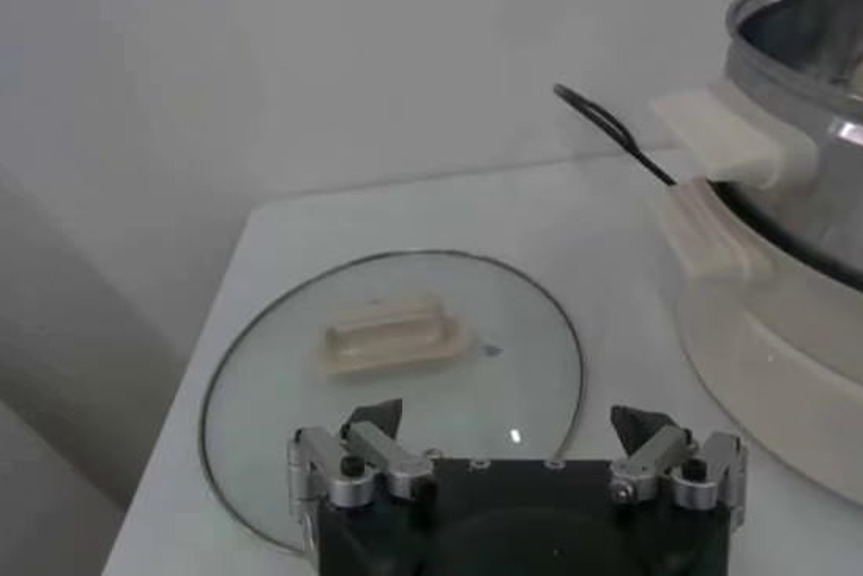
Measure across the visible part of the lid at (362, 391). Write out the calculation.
Real span: about 28.2 cm
Opposite edges: (203, 451), (565, 317)
Apparent span = sqrt((565 - 203)^2 + (451 - 317)^2) = 386 px
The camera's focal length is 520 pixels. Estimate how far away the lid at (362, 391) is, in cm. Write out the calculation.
Distance from the camera = focal length * real span / apparent span = 520 * 28.2 / 386 = 38.0 cm
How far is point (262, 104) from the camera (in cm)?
53.0
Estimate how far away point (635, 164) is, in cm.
60.7
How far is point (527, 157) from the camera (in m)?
0.609
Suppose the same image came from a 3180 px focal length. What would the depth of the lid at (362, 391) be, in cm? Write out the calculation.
Distance from the camera = focal length * real span / apparent span = 3180 * 28.2 / 386 = 232.3 cm
